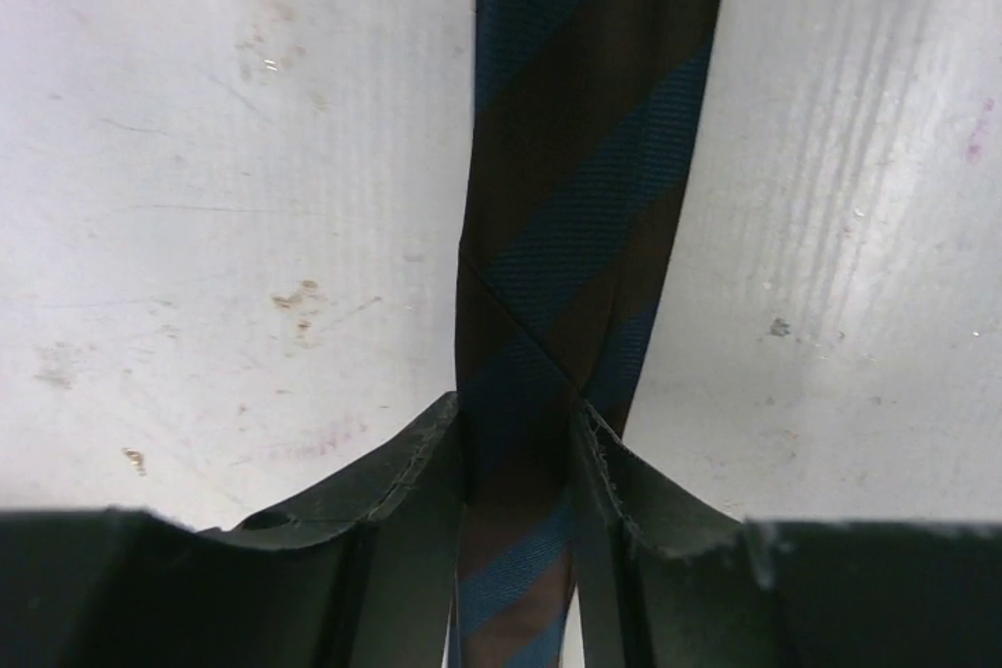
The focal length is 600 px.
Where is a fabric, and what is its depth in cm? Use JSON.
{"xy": [590, 66], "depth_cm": 11.7}
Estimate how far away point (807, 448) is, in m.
0.16
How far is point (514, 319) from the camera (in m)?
0.13
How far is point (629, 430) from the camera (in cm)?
16.6
